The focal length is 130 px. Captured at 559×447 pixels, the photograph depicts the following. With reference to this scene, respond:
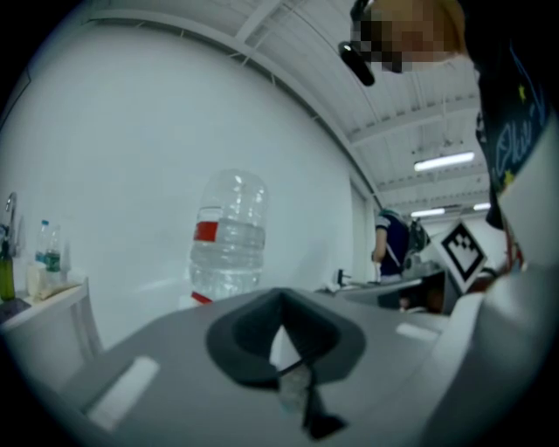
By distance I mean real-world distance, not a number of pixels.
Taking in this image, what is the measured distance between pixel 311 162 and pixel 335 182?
540 mm

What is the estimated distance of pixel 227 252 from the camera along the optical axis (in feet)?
1.104

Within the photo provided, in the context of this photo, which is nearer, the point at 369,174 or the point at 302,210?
the point at 302,210

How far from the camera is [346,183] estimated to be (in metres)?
1.920

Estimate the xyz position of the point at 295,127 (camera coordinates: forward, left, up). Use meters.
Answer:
(1.215, -0.148, 1.011)

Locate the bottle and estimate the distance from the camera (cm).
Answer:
(230,235), 34.7 cm

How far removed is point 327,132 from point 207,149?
6.445ft

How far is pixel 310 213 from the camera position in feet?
3.733

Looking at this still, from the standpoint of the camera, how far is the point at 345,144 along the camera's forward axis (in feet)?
6.053

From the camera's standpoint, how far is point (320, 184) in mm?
1332

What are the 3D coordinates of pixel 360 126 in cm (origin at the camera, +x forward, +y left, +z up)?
(160.4, -122.9, 152.0)

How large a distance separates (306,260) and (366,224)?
295.7cm

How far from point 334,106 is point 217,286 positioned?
227.7 centimetres

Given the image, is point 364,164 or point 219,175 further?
point 364,164

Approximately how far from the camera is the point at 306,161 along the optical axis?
4.022 ft

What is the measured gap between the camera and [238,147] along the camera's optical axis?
2.448 ft

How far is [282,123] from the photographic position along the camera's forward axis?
107.9 centimetres

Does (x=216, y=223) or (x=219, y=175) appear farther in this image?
(x=219, y=175)
